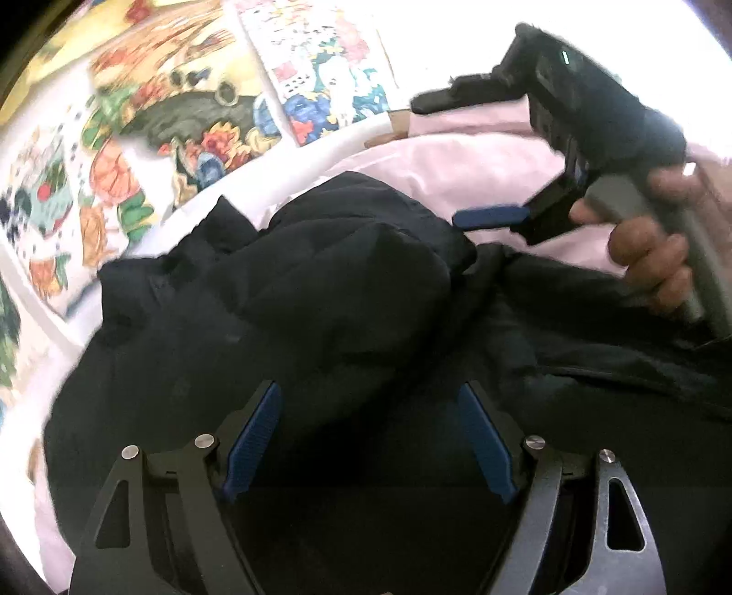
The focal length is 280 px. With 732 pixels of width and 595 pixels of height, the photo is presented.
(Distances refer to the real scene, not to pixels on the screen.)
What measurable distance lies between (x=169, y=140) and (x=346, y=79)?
1.100 feet

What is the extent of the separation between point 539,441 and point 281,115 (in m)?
0.503

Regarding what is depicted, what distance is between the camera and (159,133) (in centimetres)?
25.6

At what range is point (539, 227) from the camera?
0.141 meters

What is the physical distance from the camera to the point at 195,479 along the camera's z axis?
5.0 centimetres

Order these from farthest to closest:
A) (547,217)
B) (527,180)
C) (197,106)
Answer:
(197,106) → (527,180) → (547,217)

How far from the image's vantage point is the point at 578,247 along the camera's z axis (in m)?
0.181

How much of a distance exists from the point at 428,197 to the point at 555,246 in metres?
0.138

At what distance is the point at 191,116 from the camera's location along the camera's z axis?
27.5 cm

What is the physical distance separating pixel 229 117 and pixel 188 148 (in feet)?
0.258

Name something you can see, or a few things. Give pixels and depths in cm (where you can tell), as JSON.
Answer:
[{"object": "pink bedsheet", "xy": [458, 160], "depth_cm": 27.5}, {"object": "large black puffer jacket", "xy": [283, 302]}]

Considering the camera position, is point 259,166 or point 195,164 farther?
point 259,166

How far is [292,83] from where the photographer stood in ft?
1.133

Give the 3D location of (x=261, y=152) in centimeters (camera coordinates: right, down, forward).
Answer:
(-16.7, -24.9, 37.4)

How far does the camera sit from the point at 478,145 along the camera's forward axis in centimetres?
27.3

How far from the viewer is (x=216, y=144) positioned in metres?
0.322

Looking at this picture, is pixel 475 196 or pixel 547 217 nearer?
pixel 547 217

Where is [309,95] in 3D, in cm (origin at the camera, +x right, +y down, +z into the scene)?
(-9.9, -36.8, 37.4)
